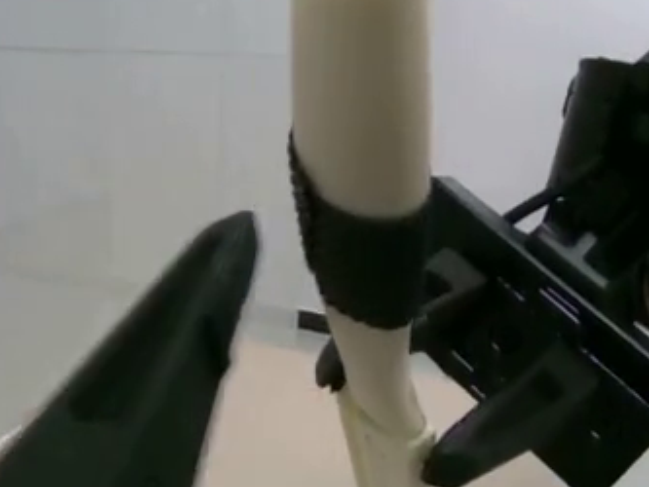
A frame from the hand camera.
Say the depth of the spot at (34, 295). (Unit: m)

The camera is 0.690 m from the spot at (34, 295).

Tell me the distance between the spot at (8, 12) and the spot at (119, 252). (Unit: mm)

About 297 mm apart.

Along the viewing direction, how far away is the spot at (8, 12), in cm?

Around 61.5 cm.

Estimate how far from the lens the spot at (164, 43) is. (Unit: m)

That's 0.839 m.

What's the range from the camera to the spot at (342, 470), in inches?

That's 25.1 in.

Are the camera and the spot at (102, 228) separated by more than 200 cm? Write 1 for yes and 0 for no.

0

